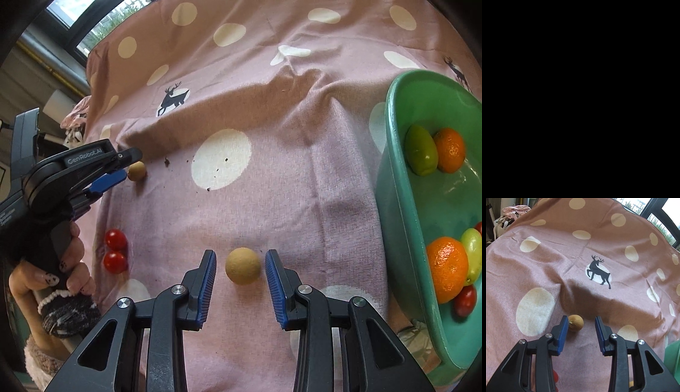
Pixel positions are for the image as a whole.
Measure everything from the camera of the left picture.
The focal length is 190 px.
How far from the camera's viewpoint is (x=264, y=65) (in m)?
0.204

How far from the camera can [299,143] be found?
0.488ft

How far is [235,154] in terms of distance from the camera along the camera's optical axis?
0.588 ft

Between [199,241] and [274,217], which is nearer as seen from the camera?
[274,217]

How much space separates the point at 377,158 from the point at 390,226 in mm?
76

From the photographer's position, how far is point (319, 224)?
0.116 metres

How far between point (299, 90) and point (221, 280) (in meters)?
0.188

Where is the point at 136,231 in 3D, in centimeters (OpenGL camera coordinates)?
(-12.4, -2.9, -19.7)

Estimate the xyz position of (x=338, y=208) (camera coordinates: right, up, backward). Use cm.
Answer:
(6.2, -0.1, -10.7)

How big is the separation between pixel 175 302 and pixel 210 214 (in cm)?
10.4

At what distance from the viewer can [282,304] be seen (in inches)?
2.85

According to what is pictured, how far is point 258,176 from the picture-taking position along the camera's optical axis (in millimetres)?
161

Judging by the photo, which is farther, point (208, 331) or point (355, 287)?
point (208, 331)

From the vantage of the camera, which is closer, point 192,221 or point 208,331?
point 208,331

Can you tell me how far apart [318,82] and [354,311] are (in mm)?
176

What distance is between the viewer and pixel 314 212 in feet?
0.397

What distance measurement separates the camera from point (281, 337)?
0.108m
